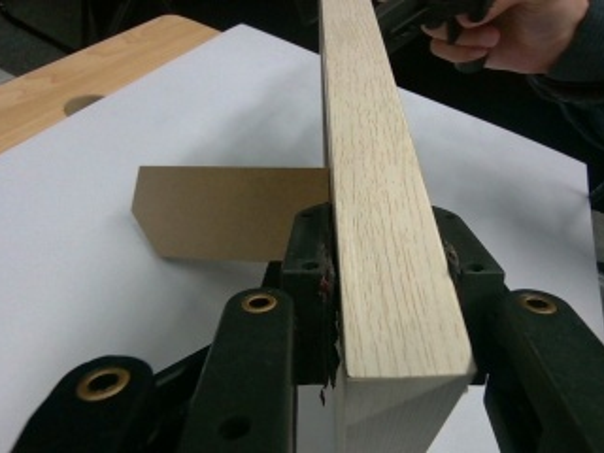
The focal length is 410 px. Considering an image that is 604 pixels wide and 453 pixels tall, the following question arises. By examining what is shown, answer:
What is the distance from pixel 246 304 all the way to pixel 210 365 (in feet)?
0.051

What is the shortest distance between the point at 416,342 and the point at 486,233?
0.343m

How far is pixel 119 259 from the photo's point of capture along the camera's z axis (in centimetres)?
28.9

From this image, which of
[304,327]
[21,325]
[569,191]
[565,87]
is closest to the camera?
[304,327]

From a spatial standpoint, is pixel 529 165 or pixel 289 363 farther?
pixel 529 165

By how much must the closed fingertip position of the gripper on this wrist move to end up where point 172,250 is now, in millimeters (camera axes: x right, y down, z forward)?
(-103, 8, 163)

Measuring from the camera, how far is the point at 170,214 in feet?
0.879

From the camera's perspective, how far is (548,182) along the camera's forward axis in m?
0.454

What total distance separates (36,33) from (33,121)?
4.906 ft

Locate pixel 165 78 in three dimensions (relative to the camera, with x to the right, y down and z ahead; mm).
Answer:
(-144, -158, 449)

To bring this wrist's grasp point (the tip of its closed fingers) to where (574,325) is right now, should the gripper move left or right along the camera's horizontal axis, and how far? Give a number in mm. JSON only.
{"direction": "right", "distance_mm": 25}

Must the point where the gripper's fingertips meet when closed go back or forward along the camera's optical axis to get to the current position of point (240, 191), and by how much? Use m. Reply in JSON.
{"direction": "forward", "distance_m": 0.138}

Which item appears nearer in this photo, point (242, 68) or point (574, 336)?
point (574, 336)

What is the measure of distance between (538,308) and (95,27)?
5.407ft

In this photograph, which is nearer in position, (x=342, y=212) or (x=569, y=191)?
(x=342, y=212)

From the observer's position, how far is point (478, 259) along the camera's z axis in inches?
3.09

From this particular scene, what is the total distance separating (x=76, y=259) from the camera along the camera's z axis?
0.283m

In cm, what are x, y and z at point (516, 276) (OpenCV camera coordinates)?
(18.7, 4.4, 34.2)

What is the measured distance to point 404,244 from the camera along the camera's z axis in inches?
3.22

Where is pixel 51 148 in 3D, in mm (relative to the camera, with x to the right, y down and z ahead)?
(-202, -64, 349)

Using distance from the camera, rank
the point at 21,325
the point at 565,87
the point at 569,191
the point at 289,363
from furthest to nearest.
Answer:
the point at 569,191 > the point at 565,87 > the point at 21,325 > the point at 289,363

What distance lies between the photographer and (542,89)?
1.012ft

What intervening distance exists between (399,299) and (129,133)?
0.362 m

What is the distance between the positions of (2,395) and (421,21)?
0.304 meters

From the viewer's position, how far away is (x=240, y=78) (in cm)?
47.6

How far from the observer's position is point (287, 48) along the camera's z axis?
0.552m

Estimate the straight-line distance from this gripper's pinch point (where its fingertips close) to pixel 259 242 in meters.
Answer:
0.142
